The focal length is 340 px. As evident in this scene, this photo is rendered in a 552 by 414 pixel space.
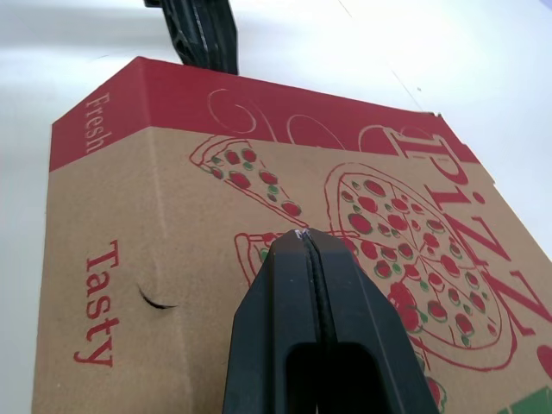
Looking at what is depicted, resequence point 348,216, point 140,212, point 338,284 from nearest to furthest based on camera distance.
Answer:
point 338,284 < point 140,212 < point 348,216

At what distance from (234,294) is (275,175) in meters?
0.06

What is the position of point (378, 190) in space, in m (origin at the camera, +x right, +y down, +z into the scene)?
(0.047, -0.009, 0.159)

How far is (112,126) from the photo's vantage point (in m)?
0.13

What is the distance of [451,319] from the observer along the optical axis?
12.7 cm

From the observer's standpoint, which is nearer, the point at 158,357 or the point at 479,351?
the point at 158,357

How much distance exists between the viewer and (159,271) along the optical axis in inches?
3.56

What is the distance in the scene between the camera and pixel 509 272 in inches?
6.42

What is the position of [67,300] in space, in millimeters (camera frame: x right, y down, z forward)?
(-60, 26, 96)

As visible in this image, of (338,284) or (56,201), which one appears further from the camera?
(56,201)

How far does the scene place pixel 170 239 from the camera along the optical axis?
0.10m

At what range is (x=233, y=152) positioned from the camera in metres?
0.13

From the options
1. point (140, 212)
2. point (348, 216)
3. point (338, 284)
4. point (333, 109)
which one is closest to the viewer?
point (338, 284)

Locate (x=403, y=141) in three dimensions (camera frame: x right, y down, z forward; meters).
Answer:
(0.075, -0.040, 0.201)

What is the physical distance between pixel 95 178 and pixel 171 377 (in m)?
0.07

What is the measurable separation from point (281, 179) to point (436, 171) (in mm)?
111

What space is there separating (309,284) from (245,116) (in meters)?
0.10

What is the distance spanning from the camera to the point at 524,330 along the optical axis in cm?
14.1

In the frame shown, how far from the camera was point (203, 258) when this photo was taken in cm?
9.8

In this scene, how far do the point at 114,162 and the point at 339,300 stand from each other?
0.300 feet

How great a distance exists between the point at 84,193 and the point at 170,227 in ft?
0.13

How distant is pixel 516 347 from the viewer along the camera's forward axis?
13.3 cm
